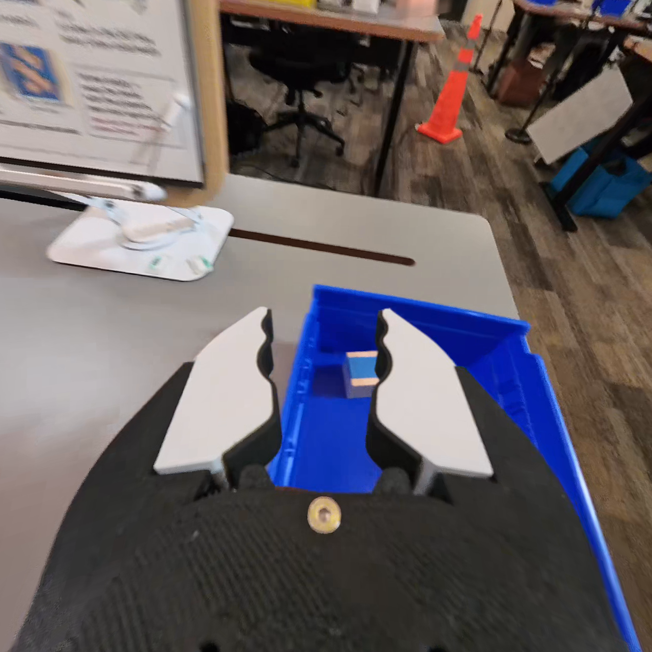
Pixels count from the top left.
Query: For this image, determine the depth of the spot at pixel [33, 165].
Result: 25.9 centimetres.
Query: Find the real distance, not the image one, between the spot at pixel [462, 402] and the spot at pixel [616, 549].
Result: 133.5 centimetres.
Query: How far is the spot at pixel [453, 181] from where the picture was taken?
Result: 199.1 centimetres.
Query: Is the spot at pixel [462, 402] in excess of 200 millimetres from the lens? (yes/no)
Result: No.
